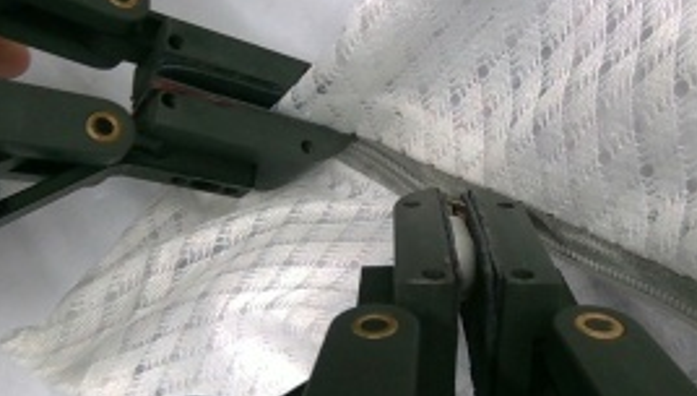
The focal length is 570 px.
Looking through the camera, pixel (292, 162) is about 10.1 cm away.
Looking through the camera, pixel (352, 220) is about 11.1 cm away.
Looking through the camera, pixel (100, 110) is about 9.5 cm away.
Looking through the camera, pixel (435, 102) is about 10.2 cm away.
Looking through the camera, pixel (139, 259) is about 11.9 cm away.
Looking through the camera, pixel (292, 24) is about 15.1 cm away.
